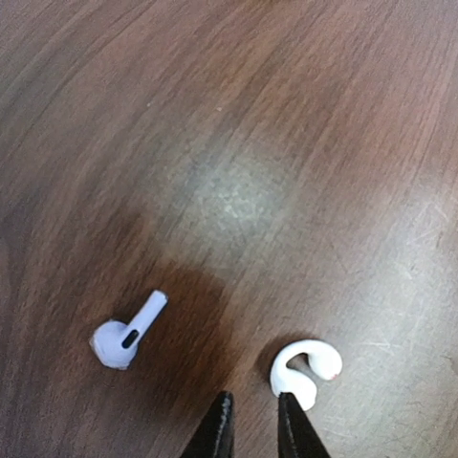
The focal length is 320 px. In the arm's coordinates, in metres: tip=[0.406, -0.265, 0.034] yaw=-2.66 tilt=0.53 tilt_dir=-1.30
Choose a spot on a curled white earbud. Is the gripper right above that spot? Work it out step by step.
Curled white earbud: pixel (324, 359)
Going straight down, the gripper lands at: (249, 381)
Error right in the picture: about 0.028 m
Error up in the picture: about 0.009 m
Picture right, in the arm's axes = (cos(yaw), sin(yaw)) = (cos(-2.66), sin(-2.66)) = (-0.886, -0.463)
Picture up, in the arm's axes = (-sin(yaw), cos(yaw)) = (0.463, -0.886)
Move = error right * picture right + error up * picture up = 0.028 * (-0.886, -0.463) + 0.009 * (0.463, -0.886) = (-0.021, -0.021) m
Goal = tip + move = (0.406, -0.265) + (-0.021, -0.021) = (0.385, -0.286) m
Length of the move = sqrt((-0.021)^2 + (-0.021)^2) = 0.030 m
Lined up (within 0.02 m)? 0.030 >= 0.02, so no
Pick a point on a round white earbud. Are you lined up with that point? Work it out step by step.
Round white earbud: pixel (114, 341)
Going straight down, the gripper lands at: (249, 381)
Error right in the picture: about -0.048 m
Error up in the picture: about 0.018 m
Picture right, in the arm's axes = (cos(yaw), sin(yaw)) = (cos(-2.66), sin(-2.66)) = (-0.886, -0.463)
Picture up, in the arm's axes = (-sin(yaw), cos(yaw)) = (0.463, -0.886)
Move = error right * picture right + error up * picture up = -0.048 * (-0.886, -0.463) + 0.018 * (0.463, -0.886) = (0.051, 0.006) m
Goal = tip + move = (0.406, -0.265) + (0.051, 0.006) = (0.457, -0.259) m
Length of the move = sqrt(0.051^2 + 0.006^2) = 0.051 m
Lined up (within 0.02 m)? 0.051 >= 0.02, so no
